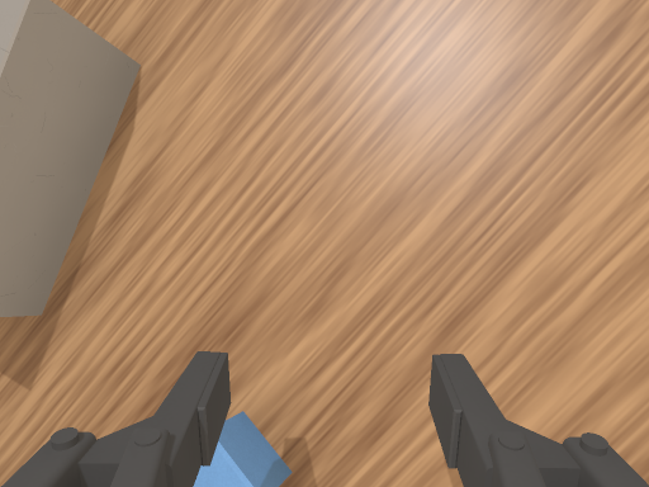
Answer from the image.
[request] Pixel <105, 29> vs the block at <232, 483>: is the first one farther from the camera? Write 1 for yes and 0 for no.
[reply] 1
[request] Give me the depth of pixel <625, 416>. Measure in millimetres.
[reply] About 156 mm.
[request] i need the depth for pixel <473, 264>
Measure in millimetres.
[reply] Looks like 174 mm.
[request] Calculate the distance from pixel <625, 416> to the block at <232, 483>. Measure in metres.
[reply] 0.129 m or so.
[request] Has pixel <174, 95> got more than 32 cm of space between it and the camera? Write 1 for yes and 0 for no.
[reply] 0
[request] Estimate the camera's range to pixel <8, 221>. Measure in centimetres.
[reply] It's 18.8 cm away.
